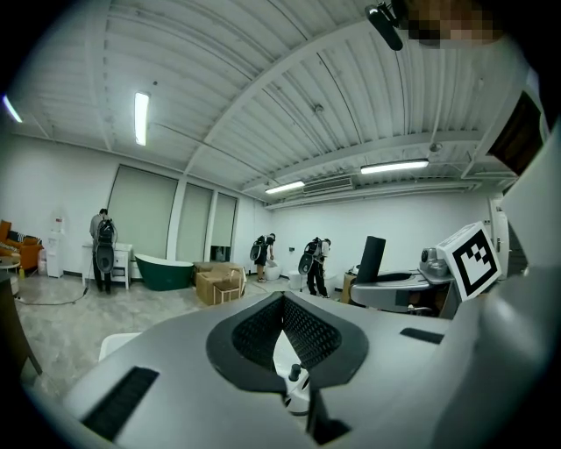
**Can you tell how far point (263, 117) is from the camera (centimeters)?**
It's 158.7 cm away.

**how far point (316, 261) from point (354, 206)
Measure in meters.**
It comes to 1.927 m.

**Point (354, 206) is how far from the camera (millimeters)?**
Around 3408 mm.

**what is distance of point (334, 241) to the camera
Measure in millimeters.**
Roughly 3616 mm.

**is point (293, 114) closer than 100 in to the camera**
yes

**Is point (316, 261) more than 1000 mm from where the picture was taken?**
yes

